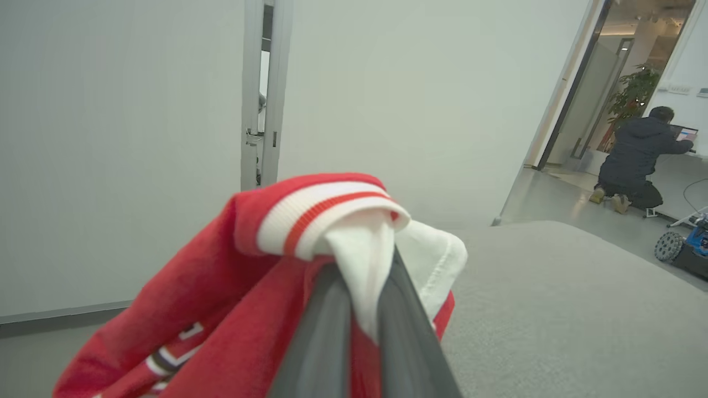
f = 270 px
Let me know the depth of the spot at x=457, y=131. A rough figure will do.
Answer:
approx. 82 centimeters
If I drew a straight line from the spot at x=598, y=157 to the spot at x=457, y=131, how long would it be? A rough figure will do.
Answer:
approx. 366 centimeters
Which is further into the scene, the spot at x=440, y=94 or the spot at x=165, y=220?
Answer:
the spot at x=440, y=94
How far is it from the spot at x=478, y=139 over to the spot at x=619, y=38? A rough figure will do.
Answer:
approx. 415 centimeters
